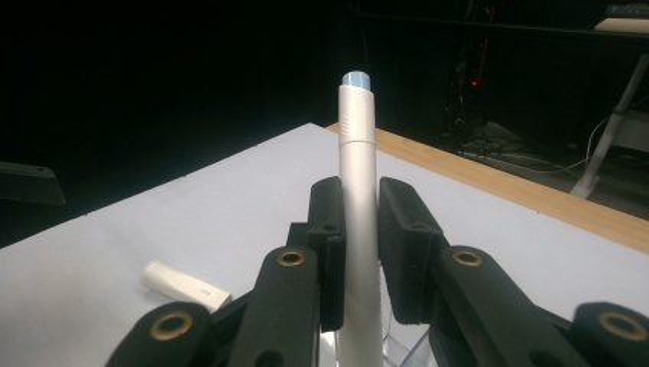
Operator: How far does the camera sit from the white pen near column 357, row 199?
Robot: 9.6 cm
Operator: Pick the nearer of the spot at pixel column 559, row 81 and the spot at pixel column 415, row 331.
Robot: the spot at pixel column 415, row 331
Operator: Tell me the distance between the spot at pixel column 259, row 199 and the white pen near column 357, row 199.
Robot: 34.6 cm
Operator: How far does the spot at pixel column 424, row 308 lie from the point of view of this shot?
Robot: 7.6 cm
